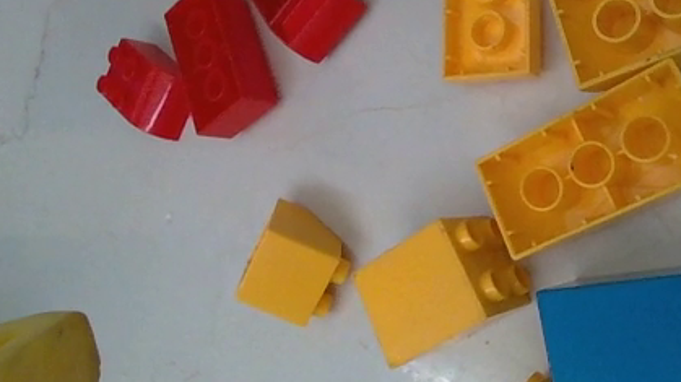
**Consider two statements: the blue brick at (636, 345) is to the right of the yellow brick at (451, 277), and the blue brick at (636, 345) is to the left of the yellow brick at (451, 277). Which statement holds, the first claim or the second claim?
(a) the second claim
(b) the first claim**
(b) the first claim

**If a tracker's offset is estimated x minus true x (rightward positive), and it put the estimate on the blue brick at (636, 345) when the truth was the yellow brick at (451, 277), is the offset positive or negative?
(a) positive
(b) negative**
(a) positive

